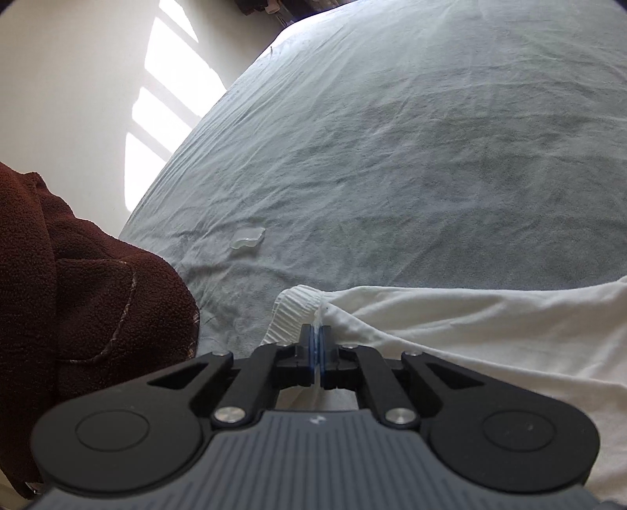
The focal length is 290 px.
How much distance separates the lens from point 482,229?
0.574 ft

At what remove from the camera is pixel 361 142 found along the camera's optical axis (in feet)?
1.00

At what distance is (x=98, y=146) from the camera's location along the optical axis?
3.734 feet

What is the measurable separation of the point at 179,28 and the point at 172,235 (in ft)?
6.13

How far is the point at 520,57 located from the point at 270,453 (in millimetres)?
428

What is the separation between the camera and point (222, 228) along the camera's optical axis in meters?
0.38

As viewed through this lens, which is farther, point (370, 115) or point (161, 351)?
point (370, 115)

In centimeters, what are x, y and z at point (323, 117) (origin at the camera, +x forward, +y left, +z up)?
(39.2, -1.1, 20.9)

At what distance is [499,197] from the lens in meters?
0.18

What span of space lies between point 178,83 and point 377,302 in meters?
1.93

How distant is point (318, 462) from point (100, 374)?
304 mm

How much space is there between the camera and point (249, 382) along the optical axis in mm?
71

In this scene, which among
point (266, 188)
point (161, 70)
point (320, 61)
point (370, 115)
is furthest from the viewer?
point (161, 70)

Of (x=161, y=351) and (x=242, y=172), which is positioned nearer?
(x=161, y=351)

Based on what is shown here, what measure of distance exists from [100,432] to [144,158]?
1.72 m

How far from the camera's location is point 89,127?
1074 mm

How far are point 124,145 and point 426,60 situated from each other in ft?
5.12

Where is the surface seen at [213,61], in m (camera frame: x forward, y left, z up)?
(1.605, 0.711, 1.390)

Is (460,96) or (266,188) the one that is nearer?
(460,96)

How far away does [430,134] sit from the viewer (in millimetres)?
249

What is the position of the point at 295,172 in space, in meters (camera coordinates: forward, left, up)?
(0.347, 0.024, 0.108)

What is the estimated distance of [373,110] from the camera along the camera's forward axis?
328 mm

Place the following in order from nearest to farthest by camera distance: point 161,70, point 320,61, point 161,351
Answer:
1. point 161,351
2. point 320,61
3. point 161,70
